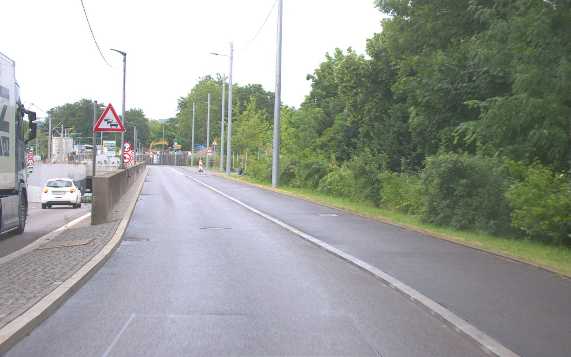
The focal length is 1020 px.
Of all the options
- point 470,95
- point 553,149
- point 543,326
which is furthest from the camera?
point 470,95

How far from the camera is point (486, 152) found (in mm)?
26080

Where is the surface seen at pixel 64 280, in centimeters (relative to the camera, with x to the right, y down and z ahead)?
(-272, 130, 1265)

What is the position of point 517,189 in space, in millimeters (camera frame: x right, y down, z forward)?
(5126, 317, 22366)

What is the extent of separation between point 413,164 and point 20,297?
103 feet

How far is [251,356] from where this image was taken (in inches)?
323

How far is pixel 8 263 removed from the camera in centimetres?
1701

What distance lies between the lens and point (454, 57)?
32990 mm

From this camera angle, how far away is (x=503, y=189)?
2252 centimetres

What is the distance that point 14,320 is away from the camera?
949 centimetres

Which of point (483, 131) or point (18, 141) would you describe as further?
point (483, 131)

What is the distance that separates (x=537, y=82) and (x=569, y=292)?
1177 cm

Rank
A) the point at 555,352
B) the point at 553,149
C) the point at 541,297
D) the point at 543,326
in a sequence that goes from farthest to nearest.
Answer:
the point at 553,149 → the point at 541,297 → the point at 543,326 → the point at 555,352

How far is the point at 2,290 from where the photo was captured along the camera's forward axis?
39.5 feet

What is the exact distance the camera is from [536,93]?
24329 mm

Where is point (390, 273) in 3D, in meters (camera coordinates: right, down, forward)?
(1.47, 1.34, 13.96)

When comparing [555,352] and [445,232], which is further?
[445,232]

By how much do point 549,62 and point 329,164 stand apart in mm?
23237

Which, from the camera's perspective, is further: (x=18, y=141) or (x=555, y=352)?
(x=18, y=141)

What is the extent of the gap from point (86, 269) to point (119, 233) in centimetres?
711

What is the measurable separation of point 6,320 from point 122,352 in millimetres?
1667

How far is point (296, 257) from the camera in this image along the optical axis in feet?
55.2

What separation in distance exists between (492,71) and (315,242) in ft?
32.3
